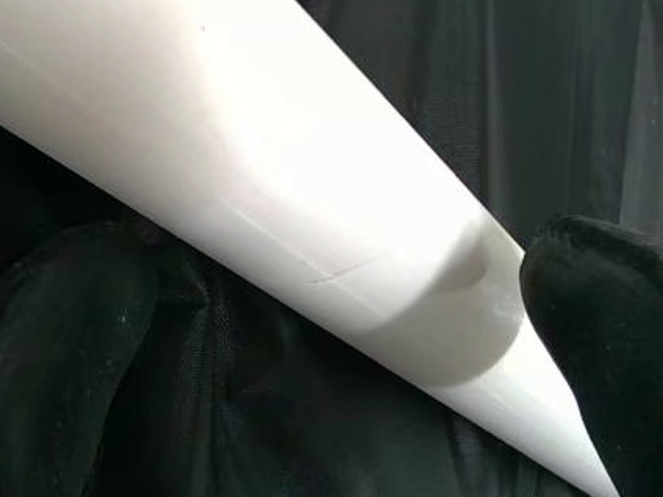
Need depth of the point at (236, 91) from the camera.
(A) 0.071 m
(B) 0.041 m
A

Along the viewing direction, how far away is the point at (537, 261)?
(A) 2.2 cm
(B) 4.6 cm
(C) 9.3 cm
C

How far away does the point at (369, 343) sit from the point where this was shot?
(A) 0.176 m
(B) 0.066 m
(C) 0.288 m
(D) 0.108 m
D

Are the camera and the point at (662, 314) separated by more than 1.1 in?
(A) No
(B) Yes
B

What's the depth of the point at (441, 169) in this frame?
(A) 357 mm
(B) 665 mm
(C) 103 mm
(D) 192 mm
C

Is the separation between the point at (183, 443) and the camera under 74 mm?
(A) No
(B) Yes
A

